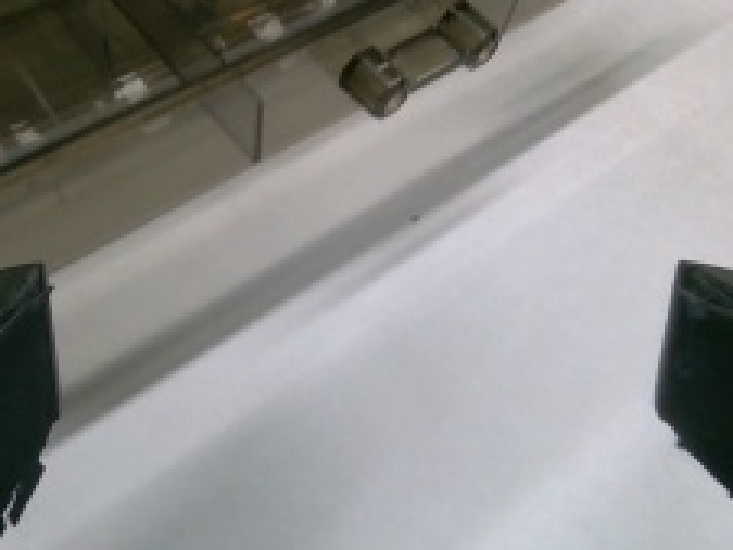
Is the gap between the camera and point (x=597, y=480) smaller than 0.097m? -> no
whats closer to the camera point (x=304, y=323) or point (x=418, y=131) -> point (x=304, y=323)
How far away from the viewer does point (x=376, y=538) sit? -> 0.139m
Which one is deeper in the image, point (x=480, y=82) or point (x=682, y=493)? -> point (x=480, y=82)
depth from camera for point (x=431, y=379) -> 0.158m
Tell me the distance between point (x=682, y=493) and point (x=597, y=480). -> 0.017m
